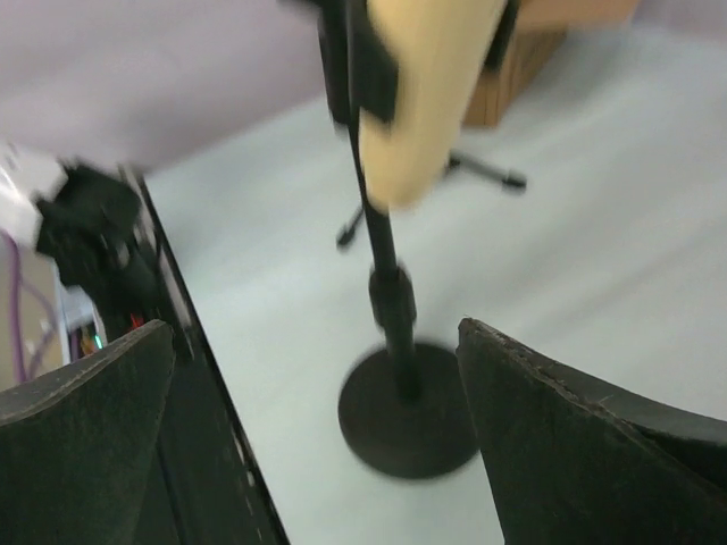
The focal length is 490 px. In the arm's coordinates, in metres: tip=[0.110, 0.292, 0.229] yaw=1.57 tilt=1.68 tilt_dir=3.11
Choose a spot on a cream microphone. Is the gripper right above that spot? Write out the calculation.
Cream microphone: pixel (434, 33)
Going straight down, the gripper lands: below the image
Error right in the image ≈ 0.047 m
Error up in the image ≈ 0.026 m
Image right, in the arm's axes = (cos(yaw), sin(yaw)) = (cos(1.57), sin(1.57)) = (0.001, 1.000)
Image up, in the arm's axes = (-sin(yaw), cos(yaw)) = (-1.000, 0.001)
Move = error right · image right + error up · image up = 0.047 · (0.001, 1.000) + 0.026 · (-1.000, 0.001) = (-0.026, 0.047) m
Goal = tip + move = (0.110, 0.292) + (-0.026, 0.047) = (0.084, 0.339) m
Distance to move = √((-0.026)² + 0.047²) = 0.054 m
Lined up (within 0.02 m)? 0.054 ≥ 0.02, so no
